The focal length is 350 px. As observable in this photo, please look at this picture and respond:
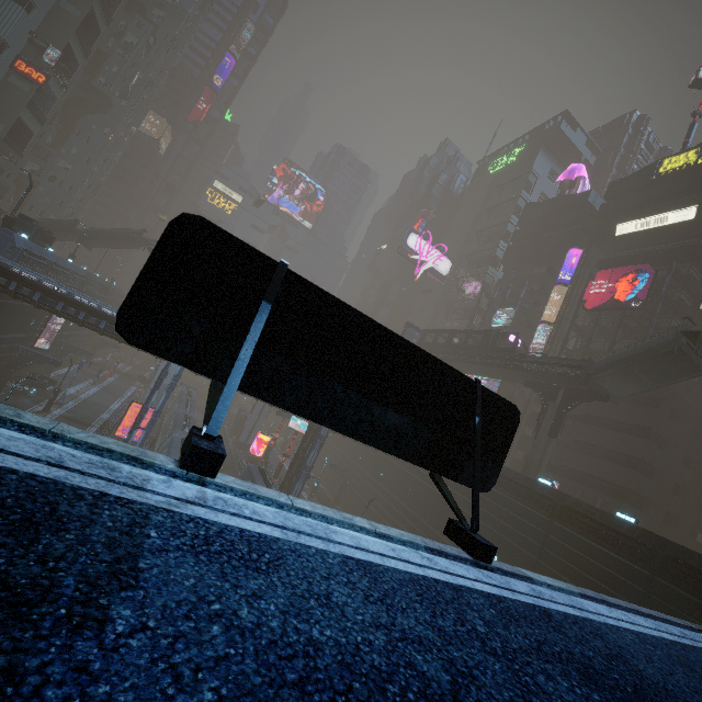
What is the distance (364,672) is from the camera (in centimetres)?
207

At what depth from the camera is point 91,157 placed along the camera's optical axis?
200 feet

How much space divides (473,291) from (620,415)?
41.0 meters

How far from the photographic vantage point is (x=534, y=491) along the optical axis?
27.3 meters

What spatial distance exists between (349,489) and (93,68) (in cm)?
8127

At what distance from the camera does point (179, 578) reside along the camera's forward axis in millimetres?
2123

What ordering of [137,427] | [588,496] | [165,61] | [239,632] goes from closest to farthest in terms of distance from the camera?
1. [239,632]
2. [137,427]
3. [588,496]
4. [165,61]

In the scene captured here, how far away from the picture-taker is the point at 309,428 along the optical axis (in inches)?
1348

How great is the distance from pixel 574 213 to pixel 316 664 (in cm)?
6236

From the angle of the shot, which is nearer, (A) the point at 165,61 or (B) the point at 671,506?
(B) the point at 671,506

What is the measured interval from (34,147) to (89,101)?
12.0 m

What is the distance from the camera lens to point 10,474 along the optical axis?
7.69 ft

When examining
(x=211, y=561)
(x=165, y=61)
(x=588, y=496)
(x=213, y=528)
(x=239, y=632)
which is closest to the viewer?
(x=239, y=632)

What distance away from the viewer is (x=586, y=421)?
124 ft

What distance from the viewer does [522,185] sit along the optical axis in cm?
7288

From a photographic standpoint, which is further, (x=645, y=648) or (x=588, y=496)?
(x=588, y=496)

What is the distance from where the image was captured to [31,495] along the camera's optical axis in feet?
7.34

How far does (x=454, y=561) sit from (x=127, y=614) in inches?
179

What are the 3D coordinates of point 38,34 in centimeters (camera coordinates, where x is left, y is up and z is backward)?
(3909, 3964, -4397)

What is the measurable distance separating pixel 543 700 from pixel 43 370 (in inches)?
2251

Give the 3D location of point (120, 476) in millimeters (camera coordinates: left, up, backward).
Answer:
(1955, -1064, -2973)

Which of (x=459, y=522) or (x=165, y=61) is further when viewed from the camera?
(x=165, y=61)

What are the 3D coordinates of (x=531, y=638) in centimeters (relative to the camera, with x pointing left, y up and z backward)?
(-185, -295, -360)
